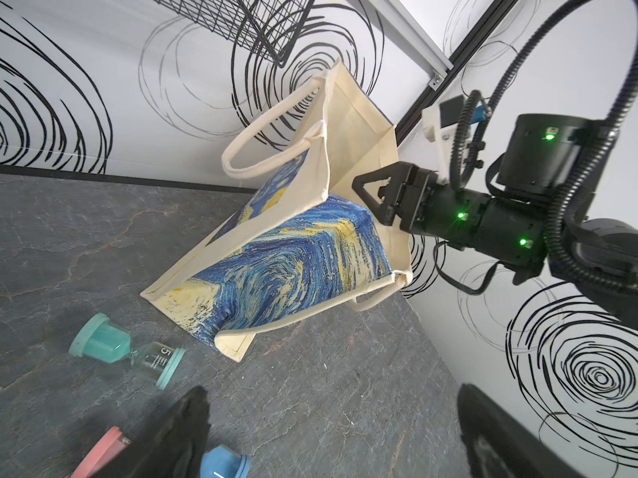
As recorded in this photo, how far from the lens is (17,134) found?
388 mm

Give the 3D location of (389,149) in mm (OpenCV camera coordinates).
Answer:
(117, -137, 435)

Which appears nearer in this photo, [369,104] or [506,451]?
[506,451]

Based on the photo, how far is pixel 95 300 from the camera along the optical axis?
0.341 metres

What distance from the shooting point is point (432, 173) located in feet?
0.896

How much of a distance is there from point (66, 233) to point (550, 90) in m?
0.862

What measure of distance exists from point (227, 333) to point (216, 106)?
36.6 centimetres

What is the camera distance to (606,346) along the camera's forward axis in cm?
47.8

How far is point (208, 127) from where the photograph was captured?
0.508 m

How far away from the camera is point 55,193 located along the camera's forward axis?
1.288ft

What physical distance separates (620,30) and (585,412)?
2.214 feet

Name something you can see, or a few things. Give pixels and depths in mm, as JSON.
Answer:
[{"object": "teal hourglass", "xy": [123, 352], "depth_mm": 308}]

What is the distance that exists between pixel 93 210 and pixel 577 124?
0.566 meters

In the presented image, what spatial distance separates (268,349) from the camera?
16.63 inches

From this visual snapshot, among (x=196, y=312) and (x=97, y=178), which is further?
(x=97, y=178)

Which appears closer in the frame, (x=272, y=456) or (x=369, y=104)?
(x=272, y=456)

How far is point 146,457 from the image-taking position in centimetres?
6.5

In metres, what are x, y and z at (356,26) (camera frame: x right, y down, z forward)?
(0.069, -0.360, 0.485)
